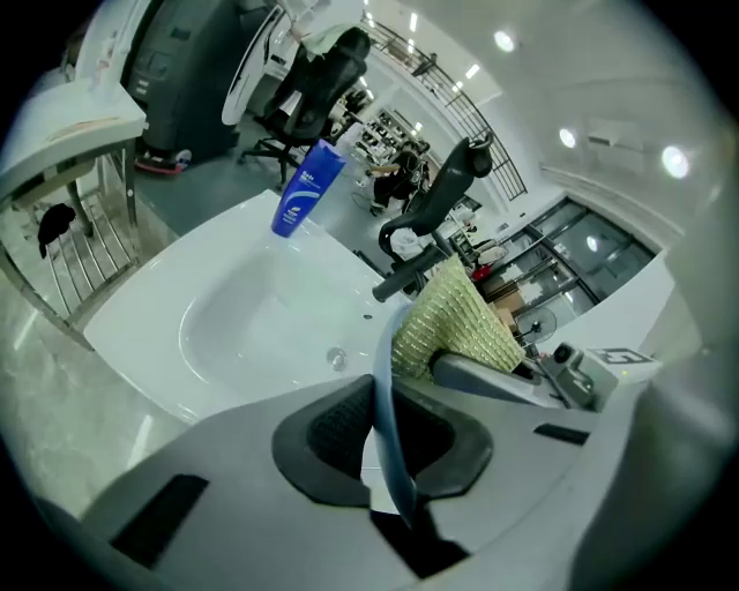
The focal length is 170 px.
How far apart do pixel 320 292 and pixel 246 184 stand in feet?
3.839

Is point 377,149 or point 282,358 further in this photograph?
point 377,149

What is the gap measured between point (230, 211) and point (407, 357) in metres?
0.354

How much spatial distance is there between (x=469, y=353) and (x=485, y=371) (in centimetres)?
2.0

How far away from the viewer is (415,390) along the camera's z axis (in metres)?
0.085

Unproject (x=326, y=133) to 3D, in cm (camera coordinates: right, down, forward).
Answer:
(-35.1, -117.2, 98.8)

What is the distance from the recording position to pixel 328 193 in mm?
1629

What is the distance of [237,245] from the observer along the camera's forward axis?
23.2 cm

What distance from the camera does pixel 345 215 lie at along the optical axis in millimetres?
1670

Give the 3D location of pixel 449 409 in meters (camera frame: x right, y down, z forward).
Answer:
(0.033, 0.051, 0.065)

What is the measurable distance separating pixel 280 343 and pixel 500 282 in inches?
198.27

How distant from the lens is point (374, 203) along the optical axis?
2.307 metres

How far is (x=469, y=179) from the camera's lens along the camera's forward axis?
83.7cm

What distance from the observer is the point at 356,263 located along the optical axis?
0.419 metres

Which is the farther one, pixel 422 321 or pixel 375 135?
pixel 375 135

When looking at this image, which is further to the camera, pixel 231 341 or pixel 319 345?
pixel 319 345

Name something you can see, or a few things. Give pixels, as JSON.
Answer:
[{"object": "plate", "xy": [387, 403]}]

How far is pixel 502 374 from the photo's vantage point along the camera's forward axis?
99 mm
